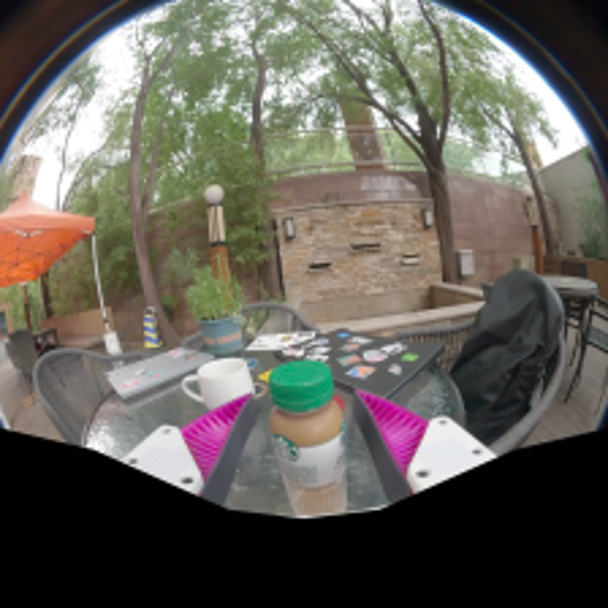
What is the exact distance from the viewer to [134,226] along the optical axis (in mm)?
2589

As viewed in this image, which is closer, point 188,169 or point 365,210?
point 188,169

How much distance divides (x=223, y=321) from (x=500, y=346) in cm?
74.5

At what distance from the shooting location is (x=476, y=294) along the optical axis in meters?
2.180

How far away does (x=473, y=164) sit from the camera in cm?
303.2

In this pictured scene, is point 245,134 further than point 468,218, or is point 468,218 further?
point 468,218

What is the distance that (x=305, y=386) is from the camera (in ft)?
0.439

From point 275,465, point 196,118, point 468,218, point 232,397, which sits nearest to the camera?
point 275,465

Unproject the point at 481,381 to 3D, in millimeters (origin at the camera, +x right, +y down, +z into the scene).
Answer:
(393, 174, 390)

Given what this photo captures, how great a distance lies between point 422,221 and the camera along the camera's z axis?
335.7cm

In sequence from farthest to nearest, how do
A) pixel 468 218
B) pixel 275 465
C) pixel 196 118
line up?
pixel 468 218 → pixel 196 118 → pixel 275 465

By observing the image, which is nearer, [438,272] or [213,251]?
[213,251]

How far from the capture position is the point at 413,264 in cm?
347.9

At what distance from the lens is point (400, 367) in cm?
42.3

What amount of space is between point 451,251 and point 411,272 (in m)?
0.857

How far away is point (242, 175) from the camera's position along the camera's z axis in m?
2.703

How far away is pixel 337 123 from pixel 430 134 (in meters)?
1.610

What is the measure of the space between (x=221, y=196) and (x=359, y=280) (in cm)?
230.6

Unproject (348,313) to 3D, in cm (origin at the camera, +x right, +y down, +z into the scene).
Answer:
(68.7, 16.5, 358.6)

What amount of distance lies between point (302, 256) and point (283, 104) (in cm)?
272.8

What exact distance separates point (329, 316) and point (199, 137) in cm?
342.9

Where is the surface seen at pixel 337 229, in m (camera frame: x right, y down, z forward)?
(0.511, -1.097, 3.418)

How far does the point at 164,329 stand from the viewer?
3.044 meters
